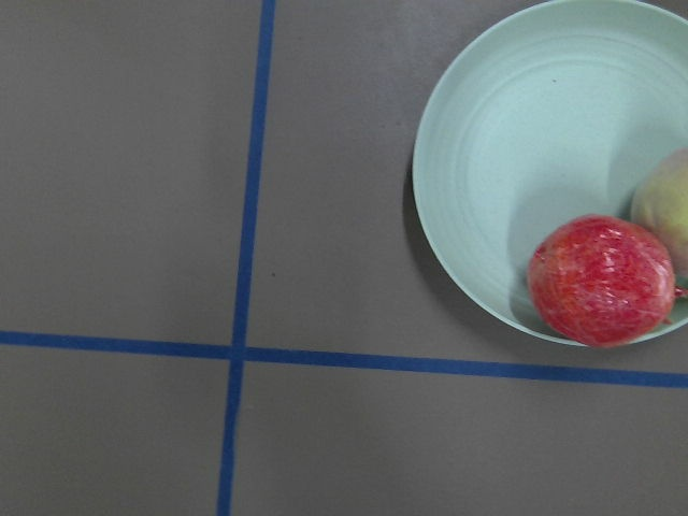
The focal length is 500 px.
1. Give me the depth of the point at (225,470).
13.9 inches.
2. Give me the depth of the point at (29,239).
14.4 inches.
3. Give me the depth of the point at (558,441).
13.5 inches.
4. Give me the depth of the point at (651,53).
13.3 inches.
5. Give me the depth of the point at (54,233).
14.4 inches.
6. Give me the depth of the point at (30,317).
14.3 inches.
